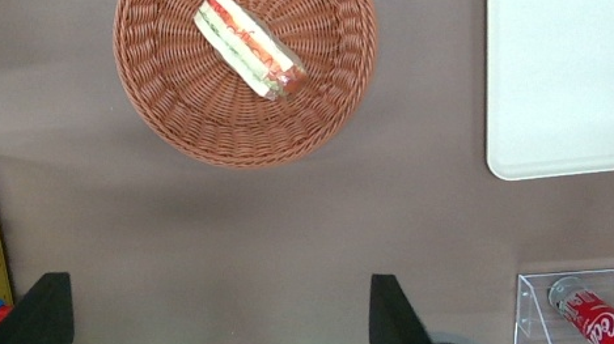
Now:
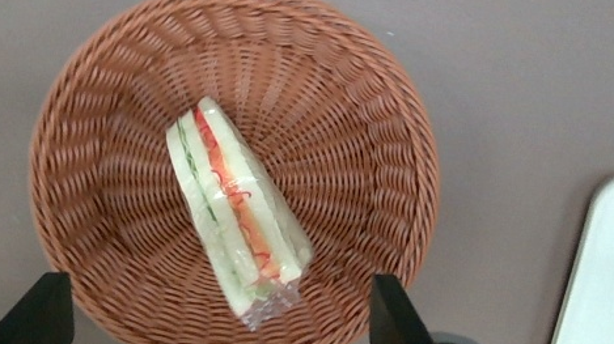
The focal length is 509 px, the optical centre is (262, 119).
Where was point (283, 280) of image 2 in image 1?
[283, 70]
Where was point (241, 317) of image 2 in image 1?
[265, 97]
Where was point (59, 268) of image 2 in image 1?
[152, 122]
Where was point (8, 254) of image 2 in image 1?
[113, 133]
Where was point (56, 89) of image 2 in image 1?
[120, 5]
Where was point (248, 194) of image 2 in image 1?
[252, 32]
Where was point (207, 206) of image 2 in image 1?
[229, 47]
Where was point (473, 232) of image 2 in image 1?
[413, 37]
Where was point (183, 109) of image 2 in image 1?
[200, 1]
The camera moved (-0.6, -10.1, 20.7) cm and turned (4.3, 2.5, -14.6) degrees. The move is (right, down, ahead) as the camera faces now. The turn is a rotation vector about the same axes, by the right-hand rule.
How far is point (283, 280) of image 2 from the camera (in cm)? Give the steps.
Same point in image 1: (283, 70)
Lens distortion: small
Without the rotation = (283, 70) rotated by (-4.3, -2.5, 14.6) degrees = (268, 112)
Shift in y = 112 - 280 = -168 px
Pixels from centre = 112 - 119 = -7 px
Depth = (focal length * move down - pixels from centre * move ahead) / shift = (509 * (-10.1) - (-7) * 20.7) / (-168) = (-5140.9 - (-144.9)) / (-168) = -4996 / (-168) = 29.7 cm
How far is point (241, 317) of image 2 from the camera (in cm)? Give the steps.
Same point in image 1: (265, 97)
Lens distortion: small
Without the rotation = (265, 97) rotated by (-4.3, -2.5, 14.6) degrees = (244, 133)
Shift in y = 133 - 317 = -184 px
Pixels from centre = 133 - 119 = 14 px
Depth = (focal length * move down - pixels from centre * move ahead) / shift = (509 * (-10.1) - 14 * 20.7) / (-184) = (-5140.9 - 289.8) / (-184) = -5430.7 / (-184) = 29.5 cm
